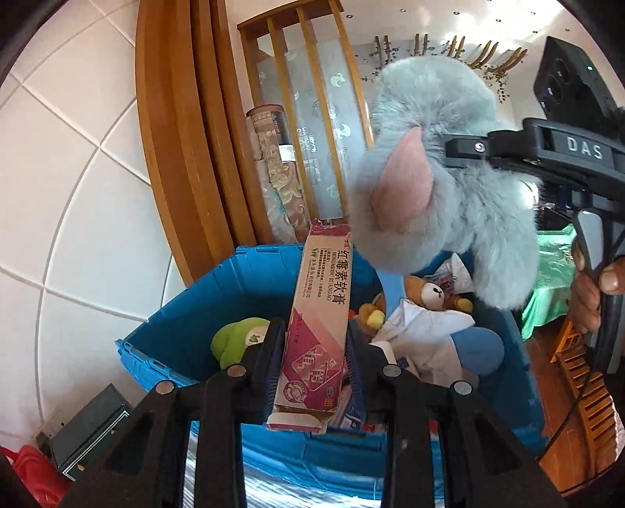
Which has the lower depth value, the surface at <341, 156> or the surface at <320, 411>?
Weighing the surface at <341, 156> against the surface at <320, 411> for camera distance, the nearer is the surface at <320, 411>.

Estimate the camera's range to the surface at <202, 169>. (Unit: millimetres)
The depth of the surface at <202, 169> is 673 millimetres.

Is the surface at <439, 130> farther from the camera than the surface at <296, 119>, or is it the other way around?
Between the surface at <439, 130> and the surface at <296, 119>, the greater distance from the camera belongs to the surface at <296, 119>.

